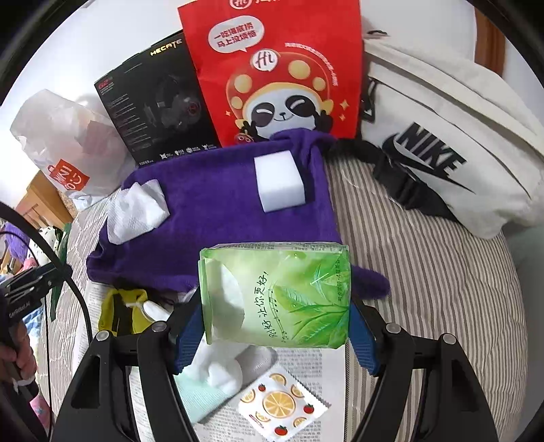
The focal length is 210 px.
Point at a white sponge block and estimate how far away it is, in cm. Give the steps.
Position in the image: (277, 182)
Endpoints: (257, 185), (300, 176)
Apparent size = sqrt((300 - 257)**2 + (185 - 176)**2) = 44 px
True size ~ 5.0 cm
Depth = focal length * true size / apparent size = 210 * 5.0 / 44 = 23.9 cm
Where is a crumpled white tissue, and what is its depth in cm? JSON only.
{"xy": [136, 210], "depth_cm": 26.1}
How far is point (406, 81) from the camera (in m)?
0.168
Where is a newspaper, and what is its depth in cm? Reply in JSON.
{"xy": [327, 385], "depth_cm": 14.0}
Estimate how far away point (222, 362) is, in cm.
13.9
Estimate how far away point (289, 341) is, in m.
0.089
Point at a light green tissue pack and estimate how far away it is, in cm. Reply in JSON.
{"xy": [279, 296], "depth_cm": 9.2}
